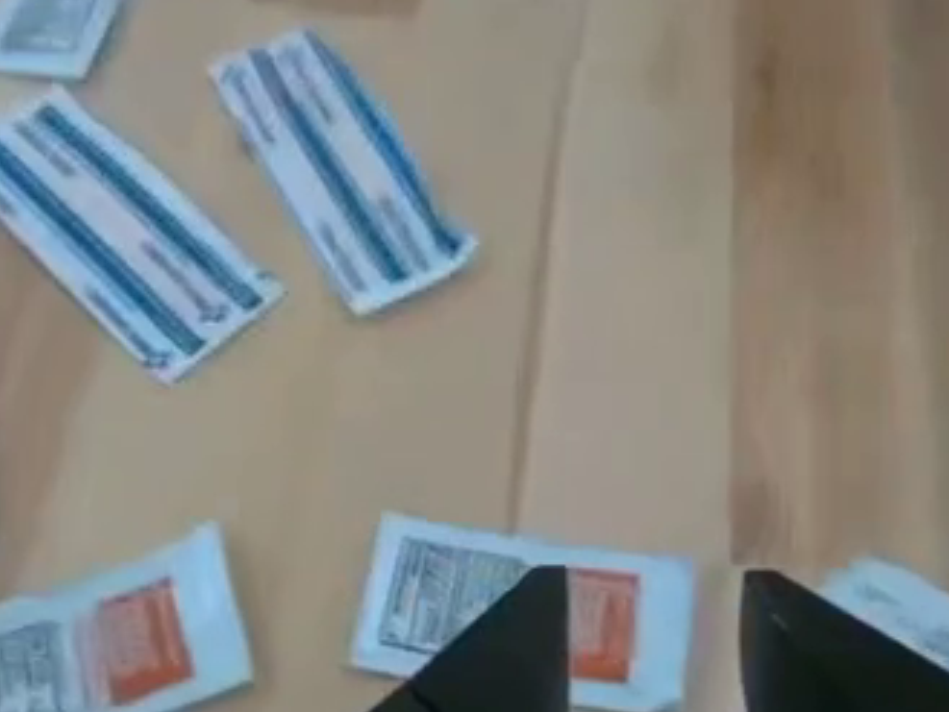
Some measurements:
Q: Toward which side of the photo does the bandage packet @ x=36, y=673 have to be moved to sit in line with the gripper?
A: Right.
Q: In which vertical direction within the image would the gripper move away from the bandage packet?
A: Up.
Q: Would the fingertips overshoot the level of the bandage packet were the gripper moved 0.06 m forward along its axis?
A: Yes.
